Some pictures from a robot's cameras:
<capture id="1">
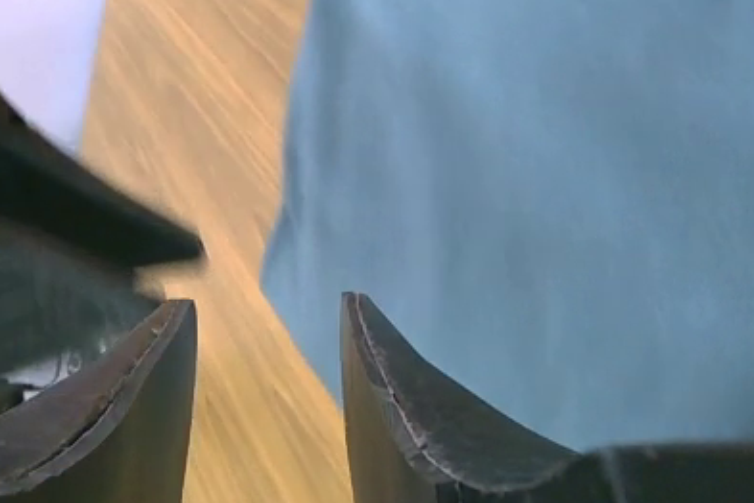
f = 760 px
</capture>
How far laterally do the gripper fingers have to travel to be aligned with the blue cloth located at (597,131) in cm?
Right: 9.9 cm.
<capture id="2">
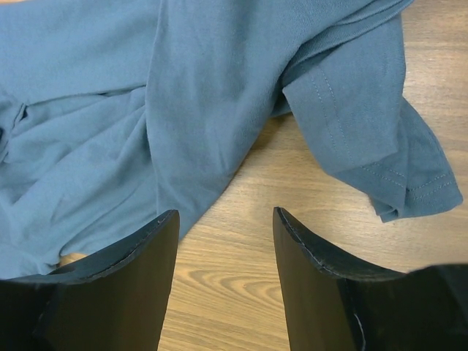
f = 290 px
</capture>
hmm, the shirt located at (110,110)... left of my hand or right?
Left.
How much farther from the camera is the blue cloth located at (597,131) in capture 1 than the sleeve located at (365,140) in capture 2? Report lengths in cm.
6.5 cm.
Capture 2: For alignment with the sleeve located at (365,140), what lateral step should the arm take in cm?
Right: 8.1 cm.
